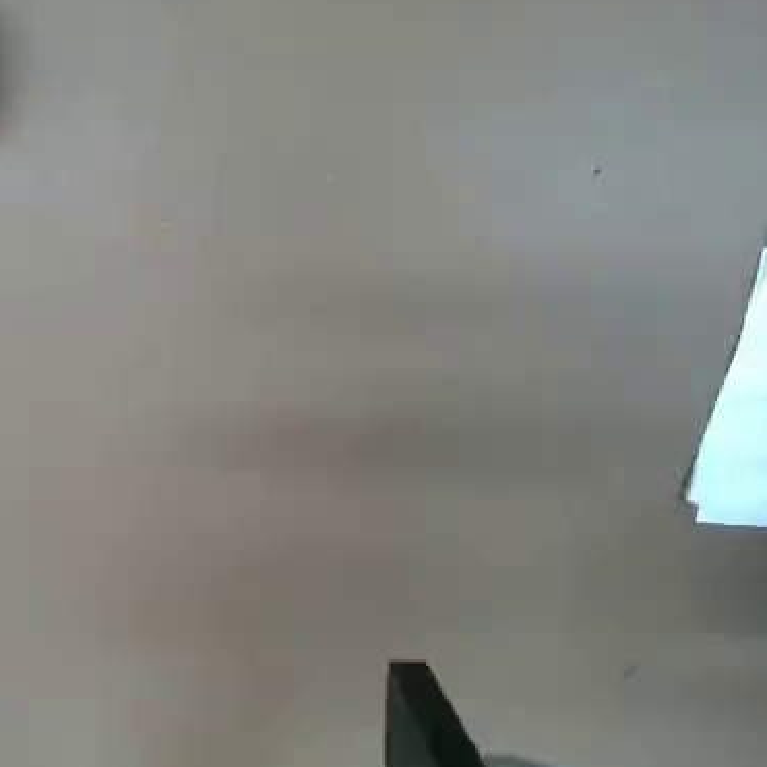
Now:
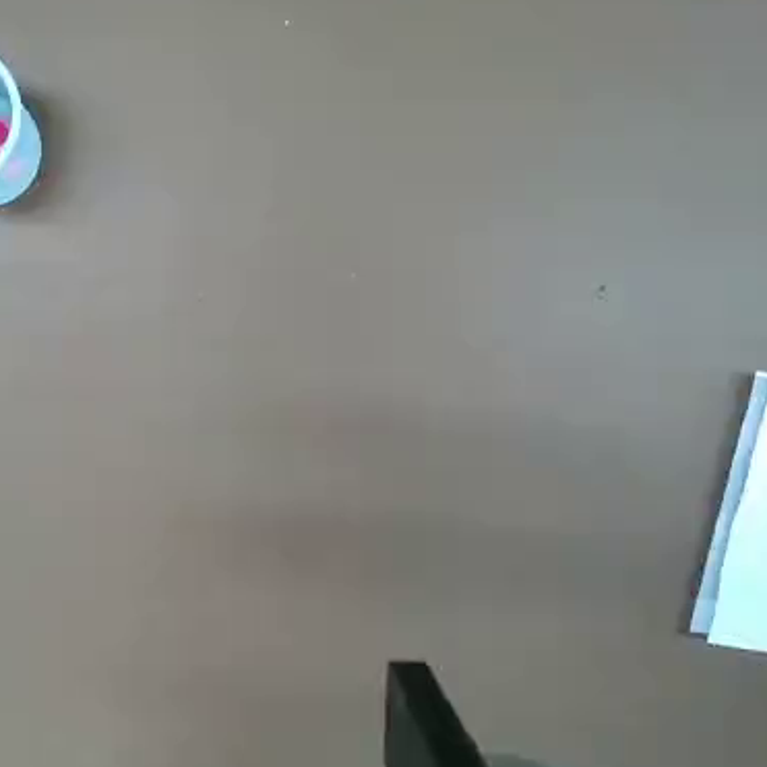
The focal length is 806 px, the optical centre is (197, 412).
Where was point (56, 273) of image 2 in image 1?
[6, 203]
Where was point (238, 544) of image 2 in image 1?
[227, 469]
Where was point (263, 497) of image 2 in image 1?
[249, 418]
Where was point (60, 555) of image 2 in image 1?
[46, 498]
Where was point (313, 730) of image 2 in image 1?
[319, 645]
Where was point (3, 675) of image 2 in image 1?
[2, 622]
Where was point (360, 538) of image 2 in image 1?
[352, 451]
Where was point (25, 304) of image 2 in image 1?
out of view
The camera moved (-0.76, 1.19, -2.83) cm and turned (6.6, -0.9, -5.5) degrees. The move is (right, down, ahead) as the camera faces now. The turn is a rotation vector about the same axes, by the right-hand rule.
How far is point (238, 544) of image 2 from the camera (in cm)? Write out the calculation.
Match in image 1: (227, 469)
Lens distortion: small
Without the rotation = (227, 469) rotated by (-6.6, 0.9, 5.5) degrees = (230, 567)
Disparity in y = 567 - 544 = 23 px
Pixels from centre = 567 - 412 = 155 px
Depth = (focal length * move down - pixels from centre * move ahead) / disparity = (806 * 1.19 - 155 * (-2.83)) / 23 = (959.14 - (-438.65)) / 23 = 1397.79 / 23 = 60.8 cm
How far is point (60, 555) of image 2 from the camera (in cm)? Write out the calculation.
Match in image 1: (46, 498)
Lens distortion: small
Without the rotation = (46, 498) rotated by (-6.6, 0.9, 5.5) degrees = (44, 578)
Disparity in y = 578 - 555 = 23 px
Pixels from centre = 578 - 412 = 166 px
Depth = (focal length * move down - pixels from centre * move ahead) / disparity = (806 * 1.19 - 166 * (-2.83)) / 23 = (959.14 - (-469.78)) / 23 = 1428.92 / 23 = 62.1 cm
